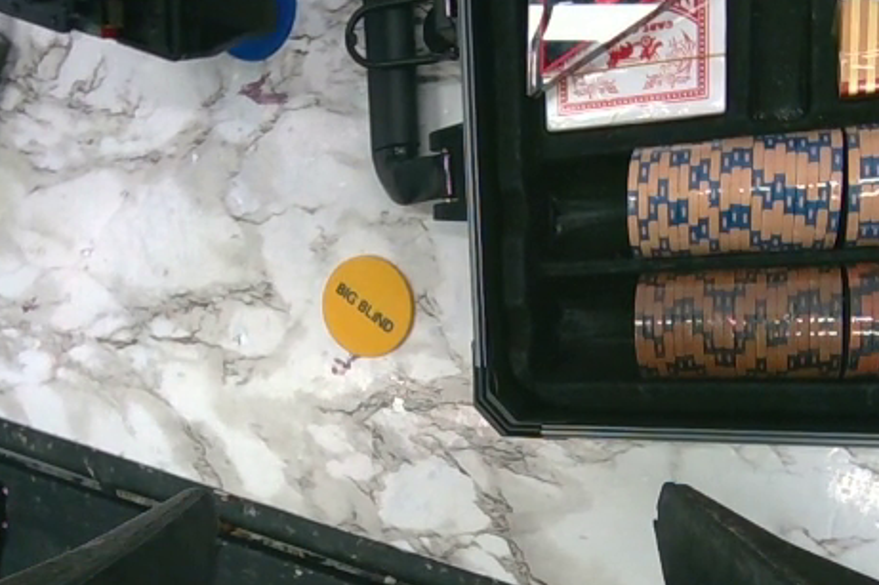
[request] Would the gripper have to move left or right to meet the blue disc seen at [275, 44]?
A: right
B: left
[reply] B
[request] If I wanted my jaws lined up with the yellow disc seen at [368, 294], how far would I slide sideways?
A: 3.9 centimeters left
B: 3.9 centimeters right
[reply] A
[request] If the gripper moves 10 centimeters in the direction it points, is it still short of the blue disc seen at [275, 44], or not?
A: Yes
B: No
[reply] A
